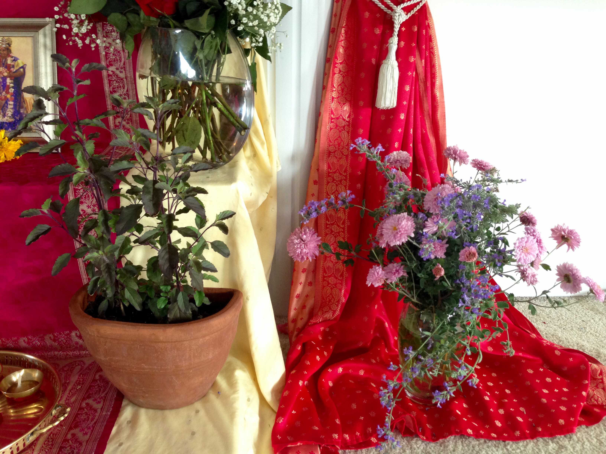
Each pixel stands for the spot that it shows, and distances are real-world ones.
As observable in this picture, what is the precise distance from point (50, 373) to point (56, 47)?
39.4 inches

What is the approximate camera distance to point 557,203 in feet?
5.76

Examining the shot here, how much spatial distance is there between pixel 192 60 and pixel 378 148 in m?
0.51

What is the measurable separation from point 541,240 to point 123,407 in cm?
109

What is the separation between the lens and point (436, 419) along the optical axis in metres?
1.18

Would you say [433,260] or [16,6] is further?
[16,6]

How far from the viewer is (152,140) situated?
131cm

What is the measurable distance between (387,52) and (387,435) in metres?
1.11

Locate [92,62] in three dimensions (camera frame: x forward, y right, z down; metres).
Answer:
(0.89, -0.43, -0.34)

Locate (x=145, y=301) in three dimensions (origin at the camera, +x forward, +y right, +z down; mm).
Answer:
(1068, -389, 184)

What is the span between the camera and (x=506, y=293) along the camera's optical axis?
1121 millimetres

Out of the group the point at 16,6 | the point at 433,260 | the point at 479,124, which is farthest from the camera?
the point at 479,124

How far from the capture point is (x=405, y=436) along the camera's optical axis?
1.15 m

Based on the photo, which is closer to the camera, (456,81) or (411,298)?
(411,298)

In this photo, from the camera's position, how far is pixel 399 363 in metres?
1.39

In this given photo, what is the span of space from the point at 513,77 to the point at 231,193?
115 cm

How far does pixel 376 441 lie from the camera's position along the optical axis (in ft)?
3.65

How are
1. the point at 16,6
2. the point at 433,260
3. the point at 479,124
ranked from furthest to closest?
the point at 479,124
the point at 16,6
the point at 433,260

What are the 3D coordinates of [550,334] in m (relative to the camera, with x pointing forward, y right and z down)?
(1.60, 0.92, 0.40)

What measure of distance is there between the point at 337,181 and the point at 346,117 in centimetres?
21

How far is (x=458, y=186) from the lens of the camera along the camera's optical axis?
3.44 ft

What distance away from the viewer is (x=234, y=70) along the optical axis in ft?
3.61

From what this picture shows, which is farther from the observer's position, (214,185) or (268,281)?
(268,281)
